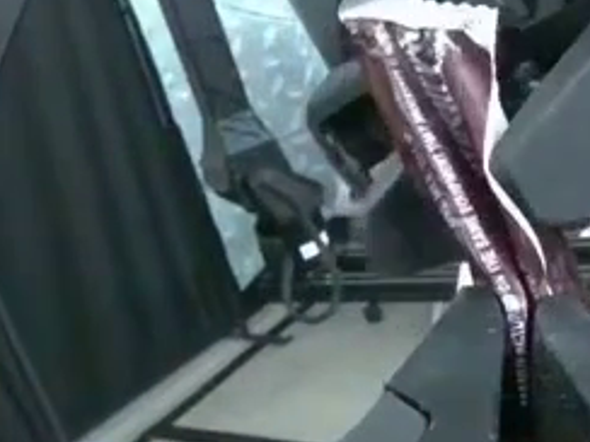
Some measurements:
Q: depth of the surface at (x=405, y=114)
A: ~11.5 cm.
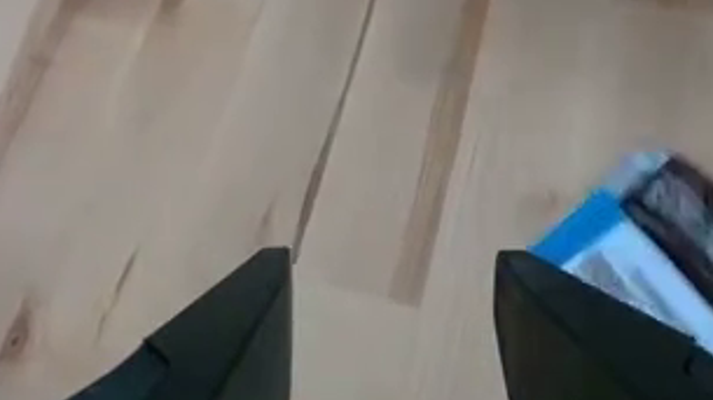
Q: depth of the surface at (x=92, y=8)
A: ~30.6 cm.
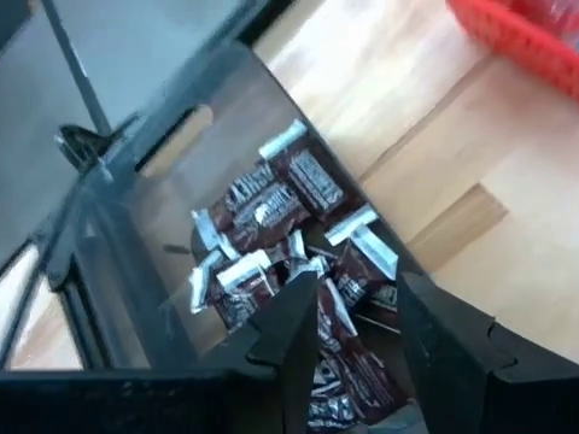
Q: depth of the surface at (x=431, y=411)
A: ~7.8 cm.
